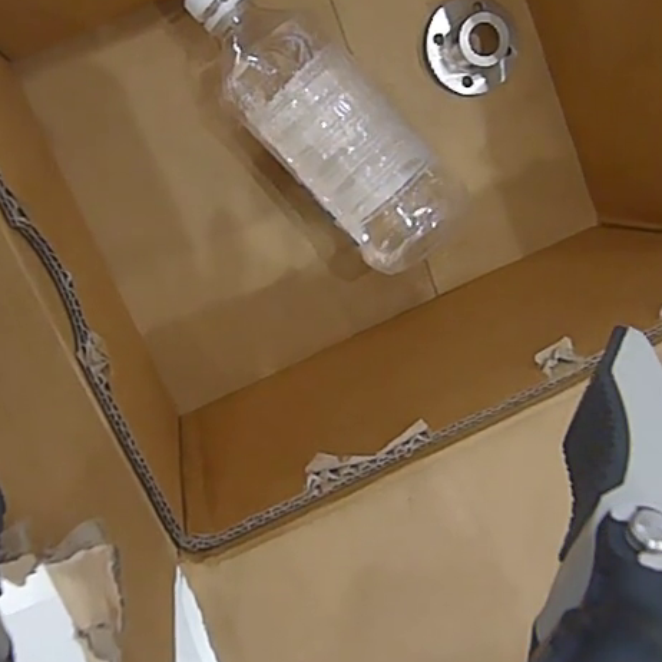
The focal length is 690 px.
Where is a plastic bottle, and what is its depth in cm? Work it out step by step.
Pixel: (318, 138)
Edges: (271, 152), (360, 71)
Size in pixels = √((360 - 271)² + (152 - 71)²) = 120 px
Real size ≈ 6.4 cm
Distance from the camera = focal length × real size / size in pixels = 690 × 6.4 / 120 = 36.8 cm
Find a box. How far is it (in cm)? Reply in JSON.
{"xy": [463, 539], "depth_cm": 25.9}
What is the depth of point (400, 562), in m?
0.259
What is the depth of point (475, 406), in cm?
27.6
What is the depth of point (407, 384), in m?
0.321
